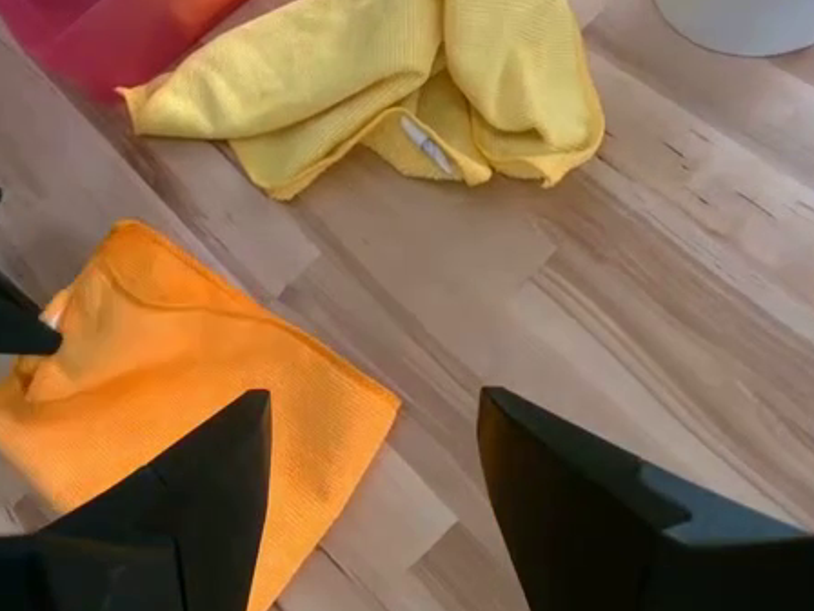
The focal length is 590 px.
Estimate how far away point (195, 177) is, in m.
0.348
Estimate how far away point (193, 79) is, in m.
0.346
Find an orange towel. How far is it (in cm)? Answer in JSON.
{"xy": [175, 344], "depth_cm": 31.6}
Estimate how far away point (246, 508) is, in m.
0.084
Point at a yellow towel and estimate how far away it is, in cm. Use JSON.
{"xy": [429, 71], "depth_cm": 28.7}
